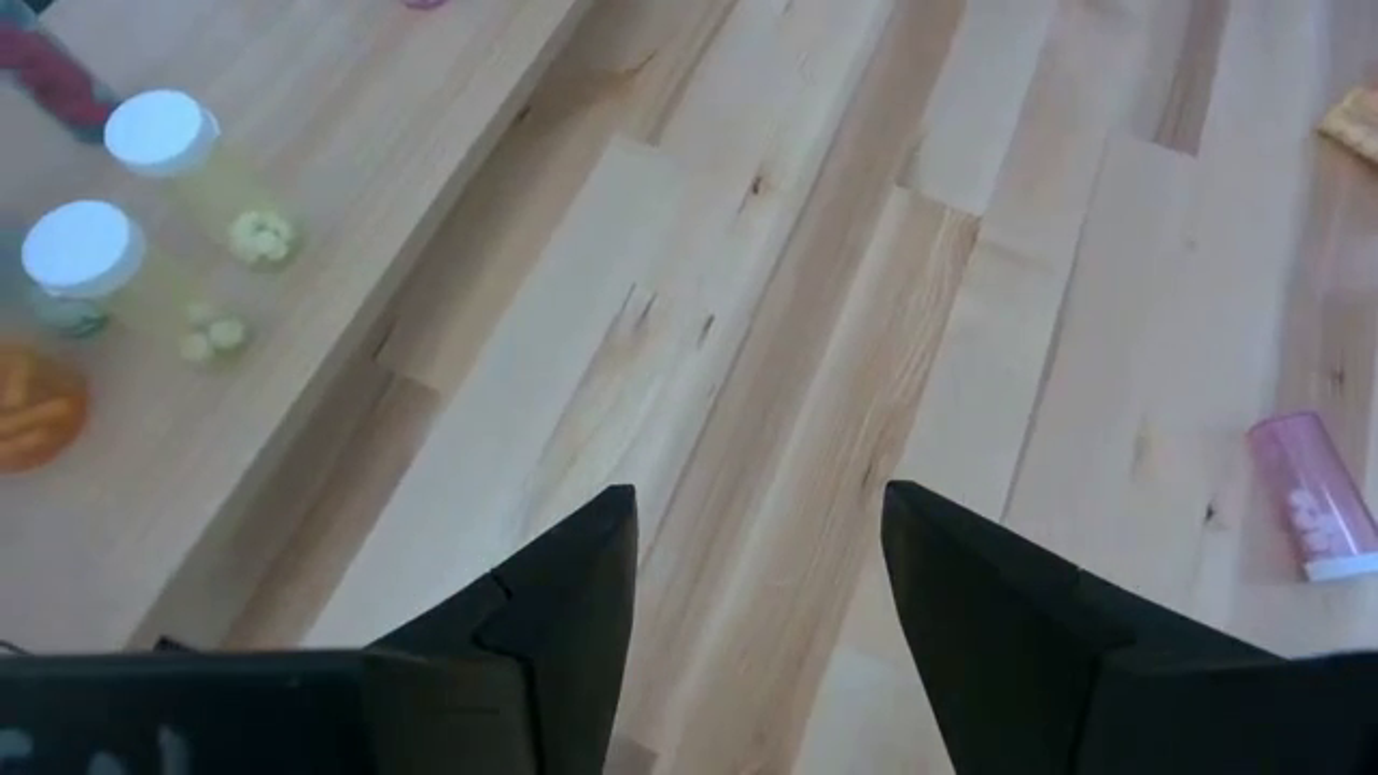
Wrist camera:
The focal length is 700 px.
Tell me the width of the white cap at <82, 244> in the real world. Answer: Somewhere near 2.6 centimeters.
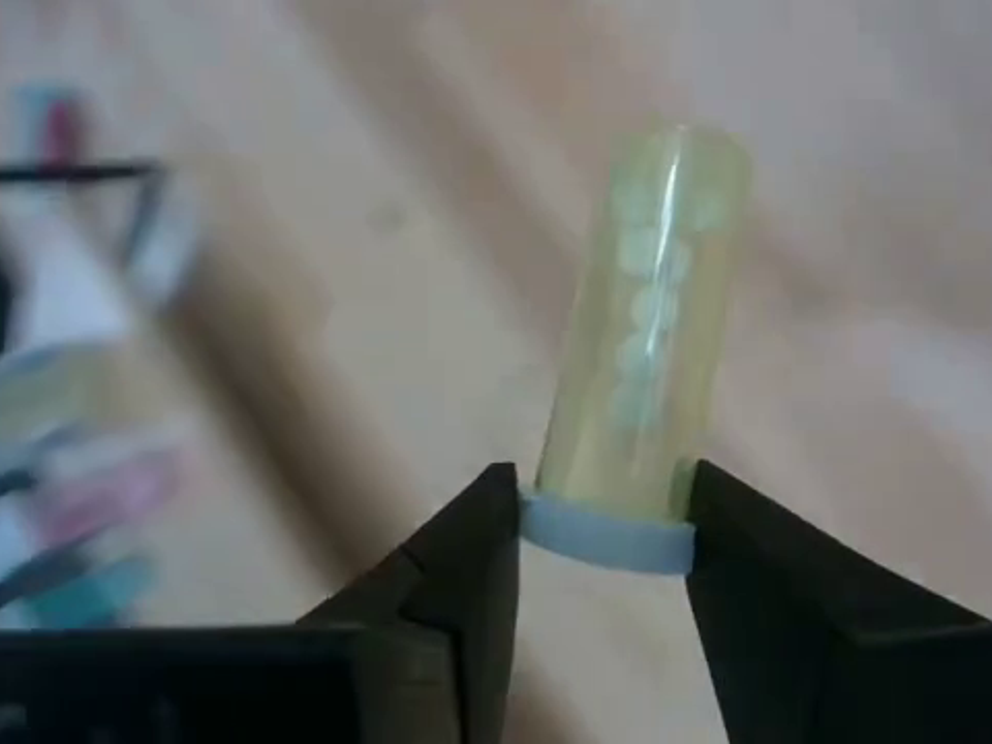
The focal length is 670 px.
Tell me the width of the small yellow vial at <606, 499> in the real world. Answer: Somewhere near 2.3 centimeters.
